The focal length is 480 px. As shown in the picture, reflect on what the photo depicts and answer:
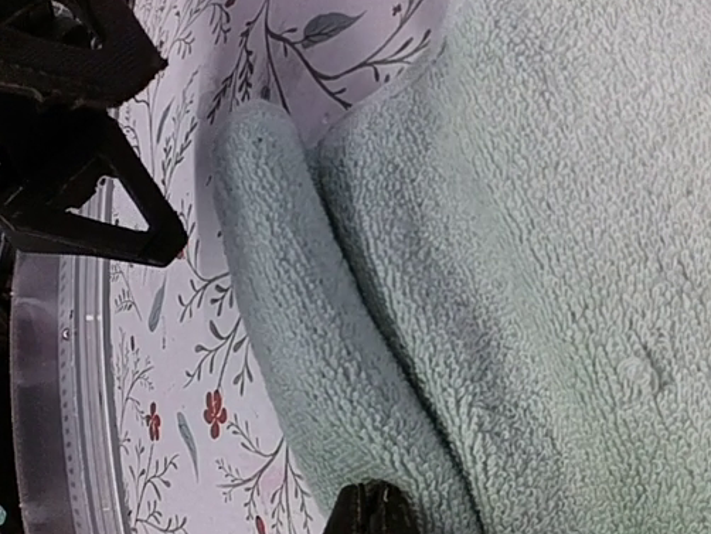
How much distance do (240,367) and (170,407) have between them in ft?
0.21

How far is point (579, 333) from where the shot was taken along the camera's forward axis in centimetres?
7.7

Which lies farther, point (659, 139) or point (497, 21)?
point (497, 21)

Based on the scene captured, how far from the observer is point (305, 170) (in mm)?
122

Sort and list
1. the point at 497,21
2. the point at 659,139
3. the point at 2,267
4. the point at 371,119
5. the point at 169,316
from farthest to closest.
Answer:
the point at 2,267
the point at 169,316
the point at 371,119
the point at 497,21
the point at 659,139

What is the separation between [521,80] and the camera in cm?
8.7

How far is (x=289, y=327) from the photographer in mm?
105

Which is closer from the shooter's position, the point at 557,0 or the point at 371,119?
the point at 557,0

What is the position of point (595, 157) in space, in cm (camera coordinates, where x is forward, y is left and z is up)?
(7.7, -4.3, 1.9)

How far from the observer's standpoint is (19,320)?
23.06 inches

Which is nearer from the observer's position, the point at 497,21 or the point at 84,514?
the point at 497,21

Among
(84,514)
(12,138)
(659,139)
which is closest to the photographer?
(659,139)

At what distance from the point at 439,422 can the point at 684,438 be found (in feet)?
0.16

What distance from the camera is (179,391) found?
20.0 cm

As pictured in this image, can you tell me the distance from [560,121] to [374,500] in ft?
0.26

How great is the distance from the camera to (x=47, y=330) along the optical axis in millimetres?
411

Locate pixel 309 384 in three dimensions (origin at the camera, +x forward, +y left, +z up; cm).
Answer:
(10.0, 1.0, -2.5)

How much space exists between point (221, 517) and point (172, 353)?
78mm

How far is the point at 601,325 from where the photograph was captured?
74mm

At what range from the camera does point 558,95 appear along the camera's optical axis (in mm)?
82

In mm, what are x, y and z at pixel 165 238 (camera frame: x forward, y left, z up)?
(157, 65, 9)

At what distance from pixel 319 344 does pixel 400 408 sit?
0.02 m

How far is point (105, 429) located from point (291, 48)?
248 mm
